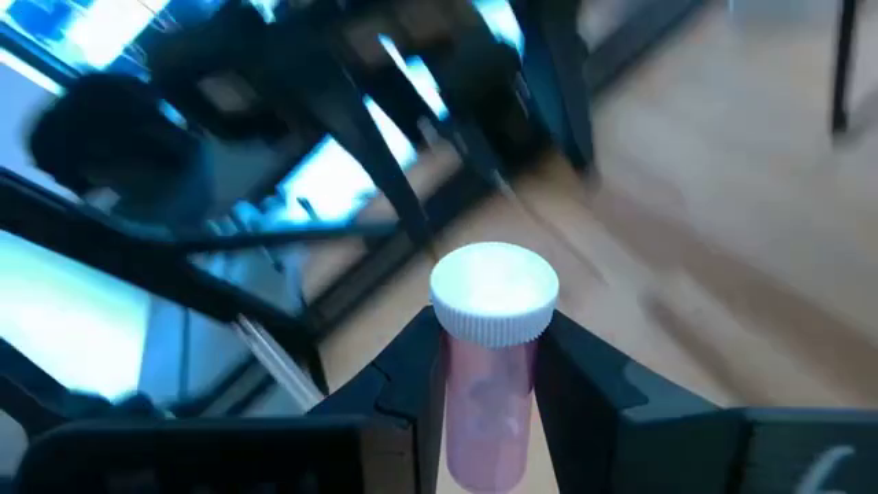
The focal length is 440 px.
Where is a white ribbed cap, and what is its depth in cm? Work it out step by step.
Position in the image: (491, 279)
Endpoints: (431, 295), (557, 295)
Span in pixels = 557 − 431 = 126 px
Actual span ≈ 2.5 cm
Depth = focal length × actual span / span in pixels = 440 × 2.5 / 126 = 8.7 cm
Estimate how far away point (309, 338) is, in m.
0.551
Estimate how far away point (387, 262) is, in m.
0.550
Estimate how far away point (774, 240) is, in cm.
33.0
